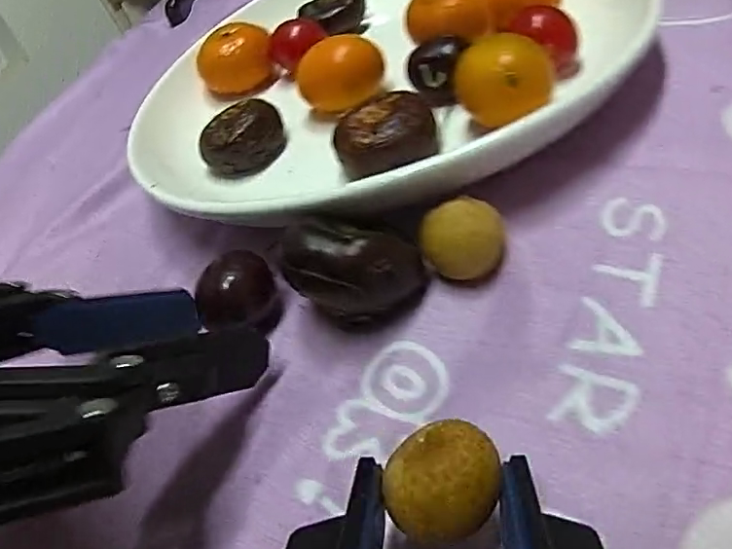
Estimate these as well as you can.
Query: To approach the small yellow fruit located at (x=462, y=237) from the side away from the dark plum, do I come in from the left or right, in the camera view?
Result: right
Query: With 12 o'clock as straight ahead, which is closer to the direction of the white plate located at (x=604, y=30) for a viewer at the camera looking where it looks: 9 o'clock or 3 o'clock?
Result: 3 o'clock
Query: Imagine a barrier running down the left edge of the frame. Which would be nearer to it sideways, the dark plum or the small yellow fruit located at (x=462, y=237)?
Result: the dark plum
Query: Sweeping a ruler's edge bottom-to-top across the picture, which object does it meet first, the small yellow-brown fruit located at (x=440, y=482) or the dark plum?
Result: the small yellow-brown fruit
